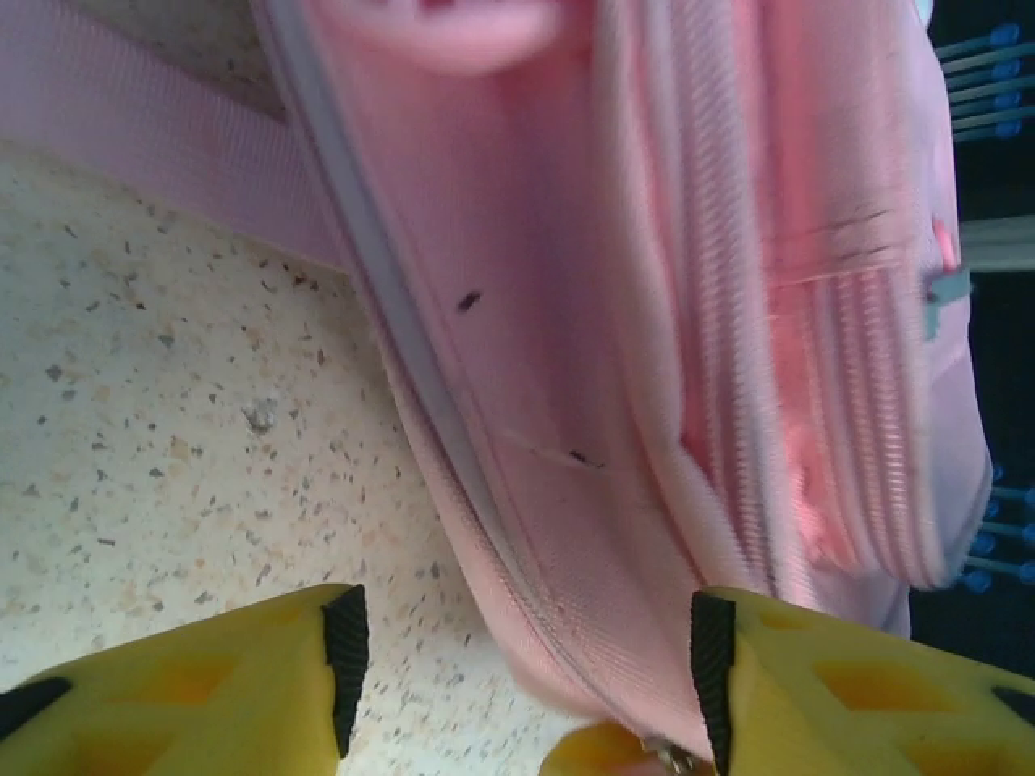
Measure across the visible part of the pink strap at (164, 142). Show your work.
Physical size: about 2.5 cm
Edges: (145, 192), (190, 79)
Apparent size = sqrt((190 - 145)^2 + (192 - 79)^2) = 122 px
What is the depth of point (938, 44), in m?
0.500
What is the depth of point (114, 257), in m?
0.117
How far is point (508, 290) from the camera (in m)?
0.129
